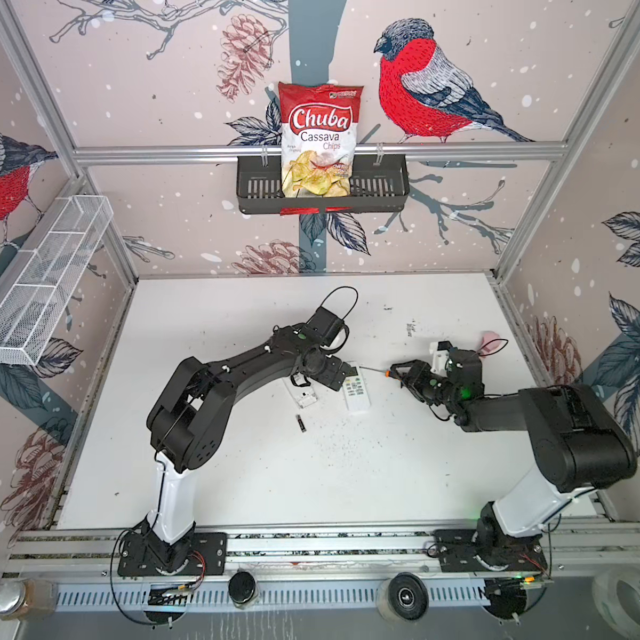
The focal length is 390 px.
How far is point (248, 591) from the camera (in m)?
0.62
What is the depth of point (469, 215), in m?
1.12
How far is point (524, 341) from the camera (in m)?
1.12
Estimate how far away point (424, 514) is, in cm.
79.7
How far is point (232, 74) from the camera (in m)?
0.85
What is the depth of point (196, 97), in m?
0.88
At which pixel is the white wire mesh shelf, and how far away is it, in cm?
(21, 325), 71.8 cm
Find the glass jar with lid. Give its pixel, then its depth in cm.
(13, 599), 61.1 cm
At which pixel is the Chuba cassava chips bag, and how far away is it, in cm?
(319, 124), 84.3 cm
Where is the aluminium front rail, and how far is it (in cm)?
(333, 567), 73.4 cm
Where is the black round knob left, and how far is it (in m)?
(242, 588), 0.624 m
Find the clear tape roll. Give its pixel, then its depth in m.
(637, 602), 0.705 m
